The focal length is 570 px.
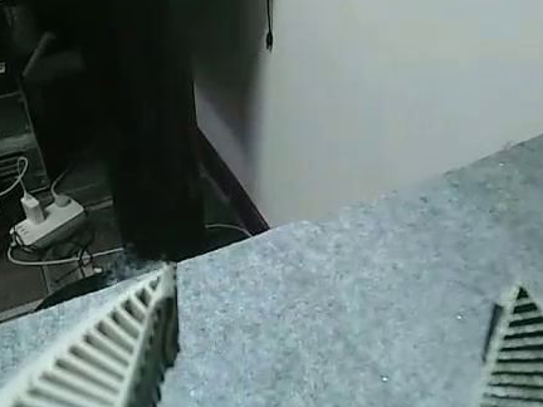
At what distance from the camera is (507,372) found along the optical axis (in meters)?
0.08

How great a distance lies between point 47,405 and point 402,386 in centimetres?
28.3

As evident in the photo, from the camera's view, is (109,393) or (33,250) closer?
(109,393)

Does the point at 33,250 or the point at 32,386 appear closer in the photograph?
the point at 32,386

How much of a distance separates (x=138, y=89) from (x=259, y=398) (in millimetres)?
770

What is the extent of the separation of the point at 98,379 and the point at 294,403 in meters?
0.25

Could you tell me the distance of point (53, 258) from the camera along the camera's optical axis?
134.9 centimetres

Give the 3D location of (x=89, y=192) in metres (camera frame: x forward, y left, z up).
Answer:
(1.482, 0.480, 0.028)

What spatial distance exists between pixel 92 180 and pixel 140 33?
0.69 metres

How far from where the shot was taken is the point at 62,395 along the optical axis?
0.08 meters

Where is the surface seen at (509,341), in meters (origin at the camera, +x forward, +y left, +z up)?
(0.090, -0.035, -0.020)

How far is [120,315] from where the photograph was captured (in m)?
0.10

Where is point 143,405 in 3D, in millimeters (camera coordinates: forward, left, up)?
(92, 20, -32)

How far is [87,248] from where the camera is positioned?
1.38m

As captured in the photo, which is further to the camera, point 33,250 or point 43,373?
point 33,250

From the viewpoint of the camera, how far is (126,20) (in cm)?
89.2

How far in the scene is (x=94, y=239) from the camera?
1398 millimetres

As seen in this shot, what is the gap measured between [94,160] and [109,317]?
4.999 ft

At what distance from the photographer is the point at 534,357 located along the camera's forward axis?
8.5 centimetres

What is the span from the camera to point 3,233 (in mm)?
1363
